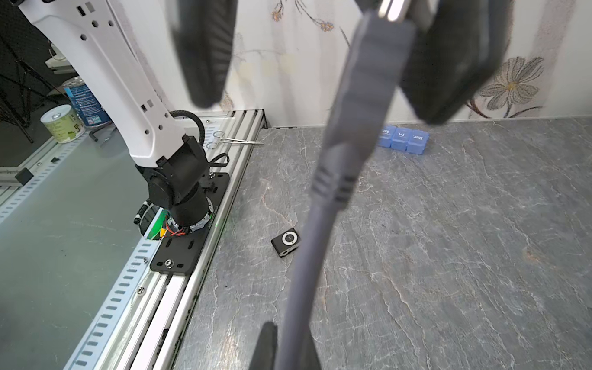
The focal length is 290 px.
The spot at (564, 316) appears at a camera distance of 34.8 cm.
Looking at the spot at (256, 348) and the spot at (233, 290), what sits nearer the lens is the spot at (256, 348).
The camera sees the spot at (561, 163) at a depth of 49.4 cm.
The camera is separated from the spot at (196, 223) by 47.2 cm.
The real-world distance between the spot at (196, 223) and the spot at (392, 266) is approximately 30.4 cm.
